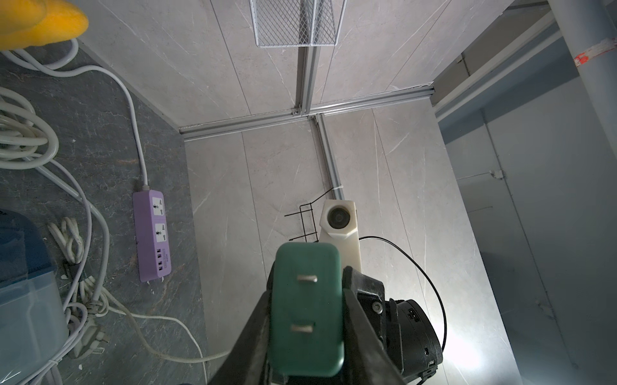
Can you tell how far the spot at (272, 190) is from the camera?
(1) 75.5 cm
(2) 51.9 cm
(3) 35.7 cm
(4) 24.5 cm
(1) 75.5 cm
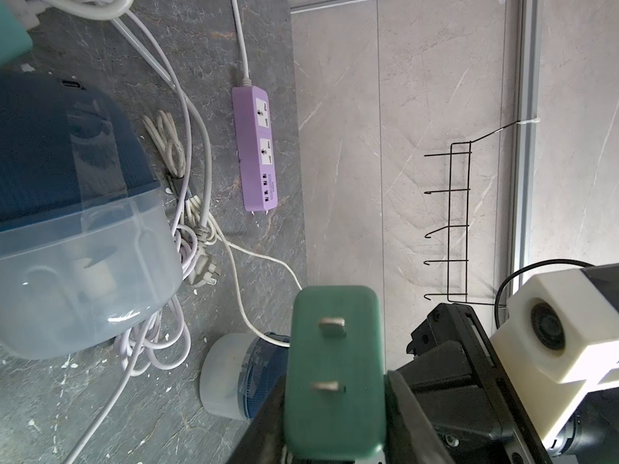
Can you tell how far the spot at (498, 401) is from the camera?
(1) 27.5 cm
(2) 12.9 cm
(2) 12.9 cm
